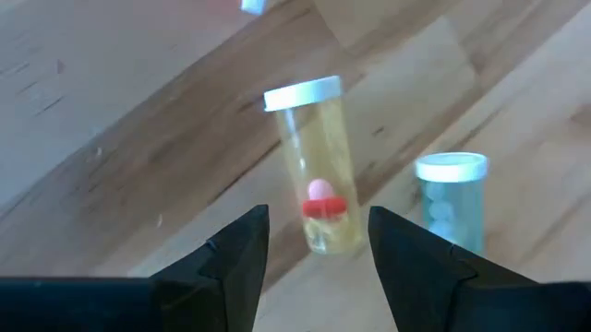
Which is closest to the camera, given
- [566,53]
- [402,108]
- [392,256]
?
[392,256]

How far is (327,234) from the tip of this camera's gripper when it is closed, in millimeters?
13

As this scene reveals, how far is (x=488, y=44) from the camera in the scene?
14.0 cm

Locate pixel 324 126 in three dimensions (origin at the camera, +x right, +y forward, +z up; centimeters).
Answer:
(1.0, 11.4, 1.6)

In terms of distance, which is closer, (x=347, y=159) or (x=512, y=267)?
(x=347, y=159)

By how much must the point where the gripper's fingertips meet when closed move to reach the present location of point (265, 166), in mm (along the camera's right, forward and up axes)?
(-23, 11, 20)

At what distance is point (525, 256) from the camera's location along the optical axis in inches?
6.44

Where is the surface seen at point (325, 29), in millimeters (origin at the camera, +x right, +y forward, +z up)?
(11, 118, 55)

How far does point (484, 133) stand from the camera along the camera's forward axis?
0.145 metres

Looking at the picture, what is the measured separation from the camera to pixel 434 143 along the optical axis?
0.139 metres

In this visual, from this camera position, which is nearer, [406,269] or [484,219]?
[406,269]

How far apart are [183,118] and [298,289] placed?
0.282ft

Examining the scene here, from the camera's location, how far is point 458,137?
0.142 meters

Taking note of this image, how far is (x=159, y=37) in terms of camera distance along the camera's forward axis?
0.342 ft

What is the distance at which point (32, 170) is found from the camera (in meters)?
0.101

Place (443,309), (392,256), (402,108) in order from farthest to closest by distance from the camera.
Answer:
(402,108) → (392,256) → (443,309)

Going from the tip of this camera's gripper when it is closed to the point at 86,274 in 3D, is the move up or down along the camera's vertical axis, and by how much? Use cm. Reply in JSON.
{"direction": "down", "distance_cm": 2.0}

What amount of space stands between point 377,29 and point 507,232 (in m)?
0.126

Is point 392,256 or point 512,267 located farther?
point 512,267

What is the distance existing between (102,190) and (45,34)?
0.177 feet

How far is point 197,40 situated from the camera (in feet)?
0.352

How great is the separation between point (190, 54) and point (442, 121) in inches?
4.41

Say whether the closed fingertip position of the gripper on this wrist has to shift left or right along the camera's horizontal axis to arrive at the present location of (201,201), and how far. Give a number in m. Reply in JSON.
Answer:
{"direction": "left", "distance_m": 0.047}

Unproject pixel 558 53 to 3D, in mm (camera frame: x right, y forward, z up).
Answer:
(133, 151, 59)

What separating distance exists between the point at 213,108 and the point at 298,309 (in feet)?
0.307

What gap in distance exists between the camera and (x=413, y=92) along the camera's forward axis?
0.434 feet

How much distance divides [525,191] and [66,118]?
210 millimetres
